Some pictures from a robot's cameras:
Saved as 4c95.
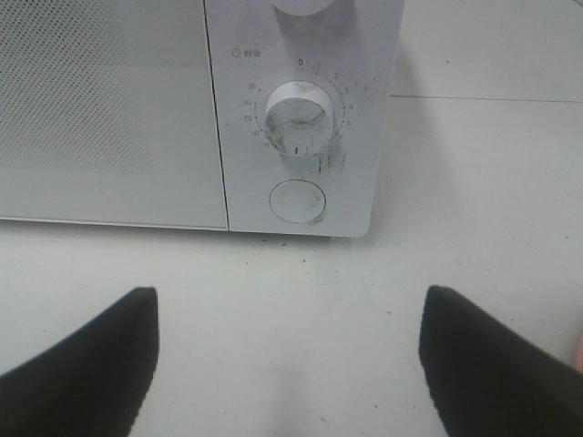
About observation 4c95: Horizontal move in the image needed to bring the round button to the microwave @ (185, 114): left.
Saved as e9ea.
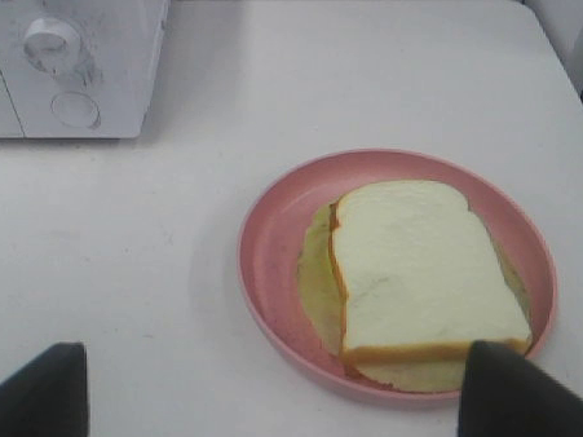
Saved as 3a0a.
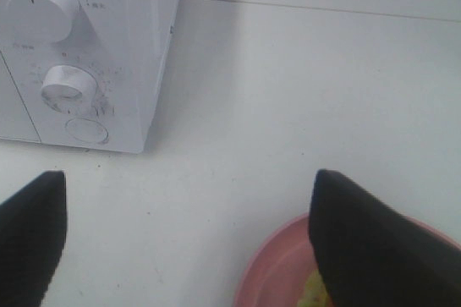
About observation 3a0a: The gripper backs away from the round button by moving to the right.
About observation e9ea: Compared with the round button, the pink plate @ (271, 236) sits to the right in the photo.
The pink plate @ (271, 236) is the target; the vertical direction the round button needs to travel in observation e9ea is down.
